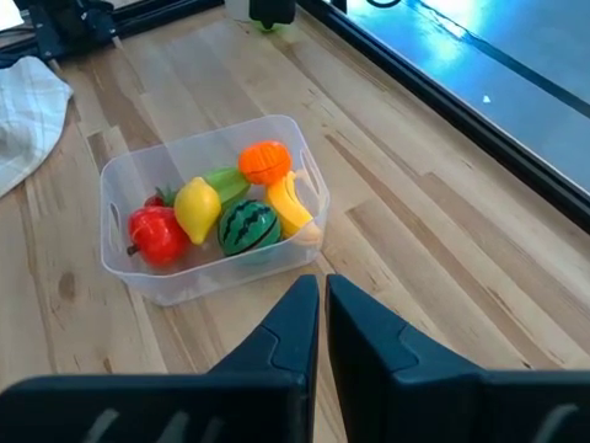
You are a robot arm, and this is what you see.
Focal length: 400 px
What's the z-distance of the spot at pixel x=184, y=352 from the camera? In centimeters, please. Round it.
Depth: 35 centimeters.
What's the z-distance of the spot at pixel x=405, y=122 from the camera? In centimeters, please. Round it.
Depth: 52 centimeters.
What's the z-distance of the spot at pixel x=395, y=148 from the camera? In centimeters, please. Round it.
Depth: 49 centimeters.
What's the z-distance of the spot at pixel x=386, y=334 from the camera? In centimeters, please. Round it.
Depth: 7 centimeters.
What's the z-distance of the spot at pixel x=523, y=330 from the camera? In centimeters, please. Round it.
Depth: 34 centimeters.
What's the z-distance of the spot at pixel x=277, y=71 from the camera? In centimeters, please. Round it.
Depth: 61 centimeters.
